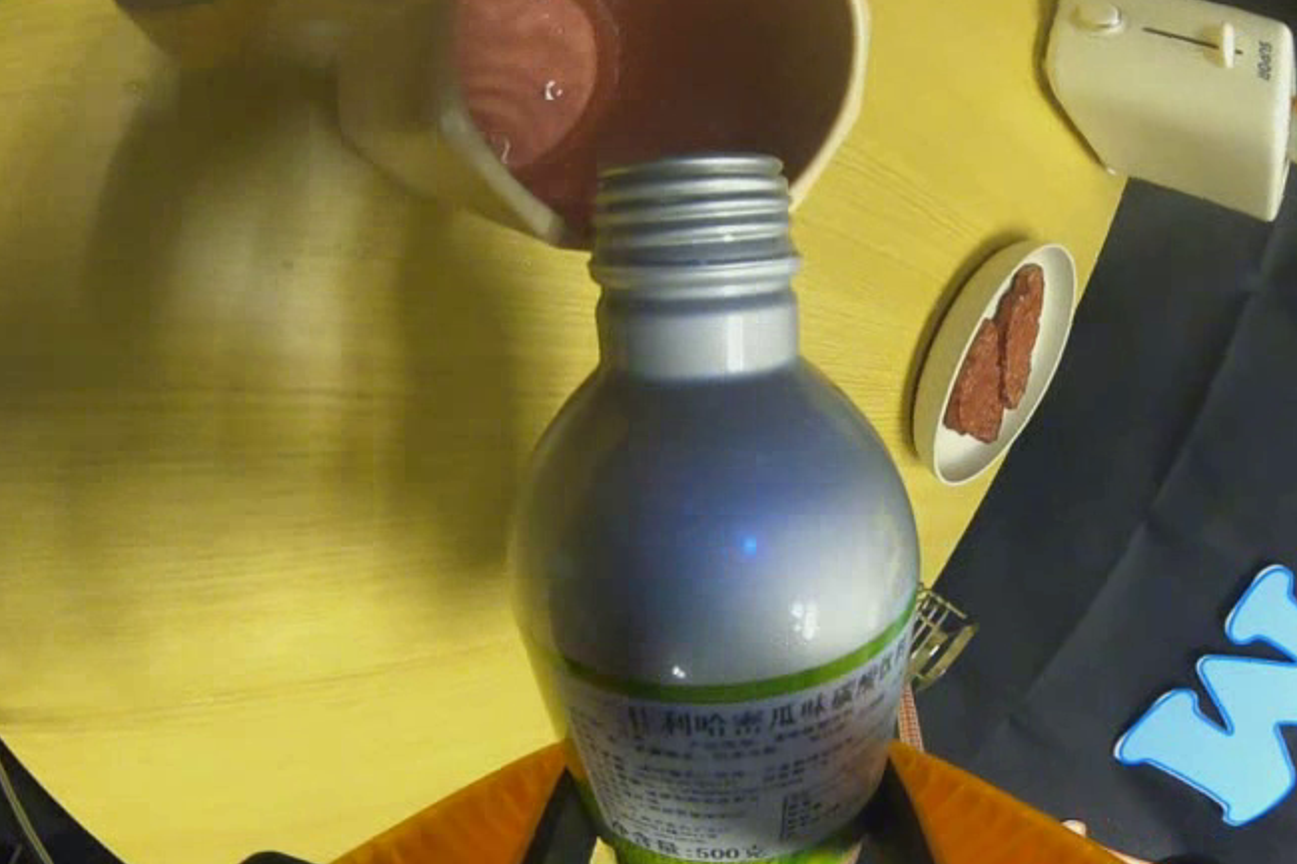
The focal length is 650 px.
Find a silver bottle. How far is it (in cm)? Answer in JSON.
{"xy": [711, 523], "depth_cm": 7.6}
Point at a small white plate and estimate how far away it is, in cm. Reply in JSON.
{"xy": [958, 453], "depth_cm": 46.4}
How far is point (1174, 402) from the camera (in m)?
0.586
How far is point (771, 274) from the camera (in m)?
0.079
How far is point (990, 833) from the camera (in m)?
0.096
